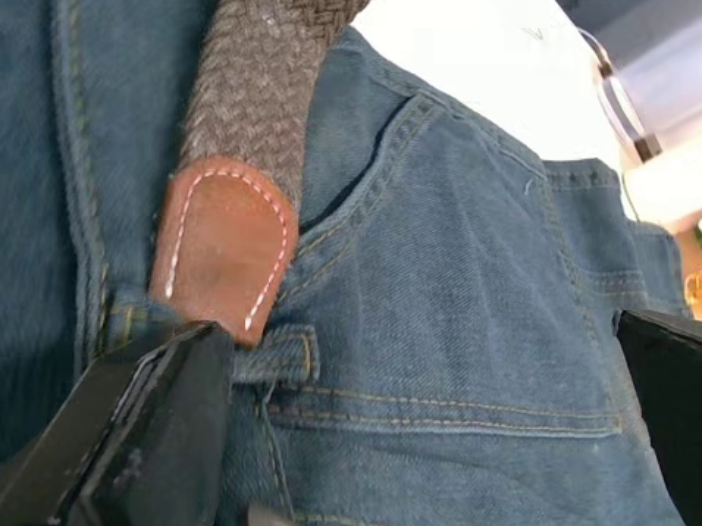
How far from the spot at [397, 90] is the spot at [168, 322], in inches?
6.5
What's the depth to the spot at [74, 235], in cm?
10.6
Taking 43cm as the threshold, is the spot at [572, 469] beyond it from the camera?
no
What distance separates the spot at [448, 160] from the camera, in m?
0.248
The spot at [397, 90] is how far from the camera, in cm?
24.0
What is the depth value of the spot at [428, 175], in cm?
22.8
